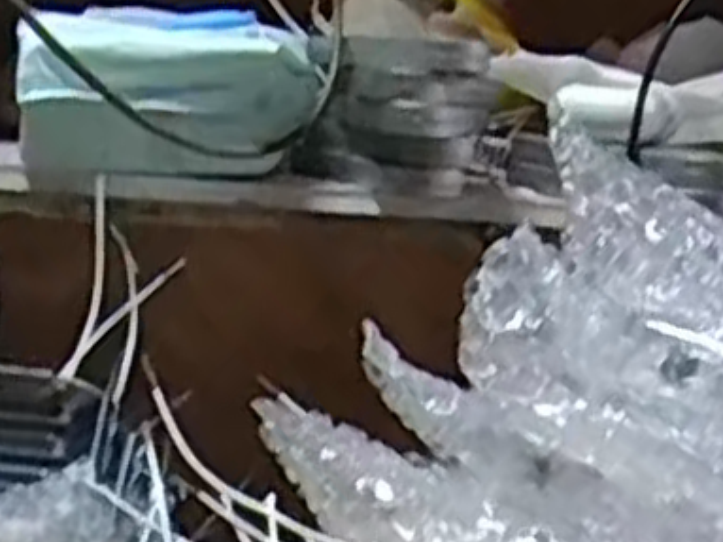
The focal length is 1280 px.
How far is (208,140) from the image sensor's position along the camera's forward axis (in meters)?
0.447

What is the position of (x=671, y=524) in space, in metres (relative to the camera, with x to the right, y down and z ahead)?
(0.060, 0.049, 0.245)

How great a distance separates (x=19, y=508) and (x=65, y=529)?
15mm

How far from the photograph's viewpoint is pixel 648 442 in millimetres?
245

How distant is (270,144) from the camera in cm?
47.4

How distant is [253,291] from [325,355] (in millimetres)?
65

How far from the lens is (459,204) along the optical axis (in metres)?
0.467

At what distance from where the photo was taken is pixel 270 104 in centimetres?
47.1

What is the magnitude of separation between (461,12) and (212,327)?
0.343 m

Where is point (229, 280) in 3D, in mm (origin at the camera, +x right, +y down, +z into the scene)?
(-84, 7, 823)

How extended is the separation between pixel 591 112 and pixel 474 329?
24.4 cm

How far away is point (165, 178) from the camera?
47.7cm

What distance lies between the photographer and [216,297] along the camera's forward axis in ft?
2.762

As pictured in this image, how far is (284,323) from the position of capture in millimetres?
830

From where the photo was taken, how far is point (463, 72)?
0.462 metres

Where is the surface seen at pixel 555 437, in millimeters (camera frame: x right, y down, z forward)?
(39, 33, 253)

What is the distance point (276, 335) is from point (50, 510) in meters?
0.455
